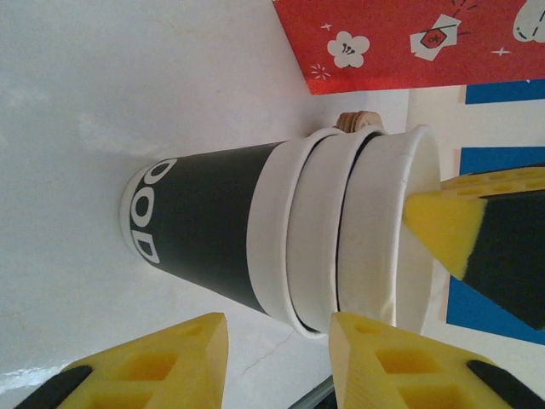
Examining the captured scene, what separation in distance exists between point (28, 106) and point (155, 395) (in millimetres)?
136

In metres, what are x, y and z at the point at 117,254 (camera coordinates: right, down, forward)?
(-0.083, 0.027, 0.177)

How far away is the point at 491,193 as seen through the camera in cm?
13.5

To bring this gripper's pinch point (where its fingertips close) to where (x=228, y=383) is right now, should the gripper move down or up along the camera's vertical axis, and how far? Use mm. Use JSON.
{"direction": "down", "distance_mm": 110}

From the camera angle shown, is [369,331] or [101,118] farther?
[101,118]

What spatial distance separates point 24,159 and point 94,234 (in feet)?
0.15

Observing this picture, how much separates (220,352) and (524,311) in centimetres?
11.8

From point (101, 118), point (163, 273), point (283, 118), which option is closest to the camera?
point (101, 118)

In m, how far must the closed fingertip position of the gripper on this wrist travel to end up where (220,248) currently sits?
0.04

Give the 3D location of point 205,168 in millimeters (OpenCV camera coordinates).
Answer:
(-27, -14, 136)

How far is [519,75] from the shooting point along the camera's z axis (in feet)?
0.88

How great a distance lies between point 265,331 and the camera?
12.38 inches

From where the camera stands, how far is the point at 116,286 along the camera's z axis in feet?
0.58

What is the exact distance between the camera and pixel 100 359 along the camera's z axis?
6.6 centimetres

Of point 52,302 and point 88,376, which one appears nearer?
point 88,376

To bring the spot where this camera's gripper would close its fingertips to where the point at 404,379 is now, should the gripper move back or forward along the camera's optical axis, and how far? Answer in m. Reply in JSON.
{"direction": "back", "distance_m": 0.035}

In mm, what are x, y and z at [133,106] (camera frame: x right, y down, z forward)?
(-75, -52, 179)

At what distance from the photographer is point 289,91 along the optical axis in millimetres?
321

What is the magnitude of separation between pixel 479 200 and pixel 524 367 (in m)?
0.77

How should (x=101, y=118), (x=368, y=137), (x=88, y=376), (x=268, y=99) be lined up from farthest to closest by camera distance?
(x=268, y=99) → (x=101, y=118) → (x=368, y=137) → (x=88, y=376)

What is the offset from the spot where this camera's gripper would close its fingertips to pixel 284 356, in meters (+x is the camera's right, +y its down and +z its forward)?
(0.011, 0.126, 0.259)

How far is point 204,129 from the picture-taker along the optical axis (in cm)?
22.7

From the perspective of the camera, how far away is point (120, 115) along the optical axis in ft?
0.57

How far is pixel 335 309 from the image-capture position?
0.10 meters

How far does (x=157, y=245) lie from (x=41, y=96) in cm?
8.0

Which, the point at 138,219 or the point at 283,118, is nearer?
the point at 138,219
